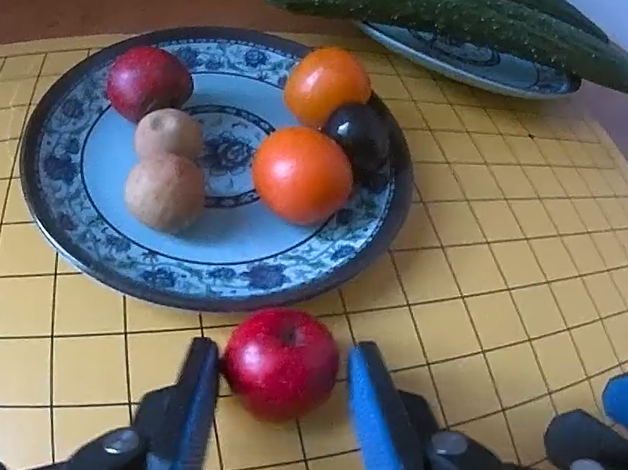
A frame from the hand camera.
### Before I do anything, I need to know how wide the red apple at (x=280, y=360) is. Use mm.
28 millimetres

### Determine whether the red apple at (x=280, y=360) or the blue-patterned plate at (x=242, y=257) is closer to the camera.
The red apple

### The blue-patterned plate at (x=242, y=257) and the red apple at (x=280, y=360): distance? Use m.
0.050 metres

